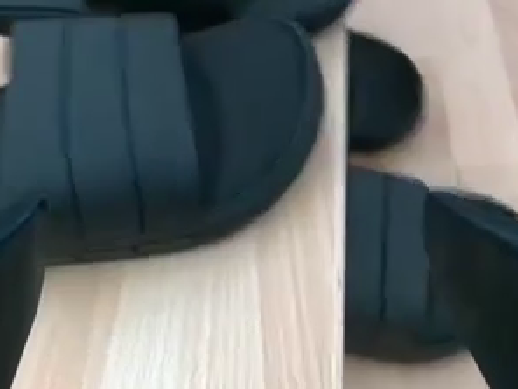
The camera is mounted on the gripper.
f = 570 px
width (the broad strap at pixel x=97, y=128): 7.3 cm
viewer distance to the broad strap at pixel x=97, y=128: 22.0 cm
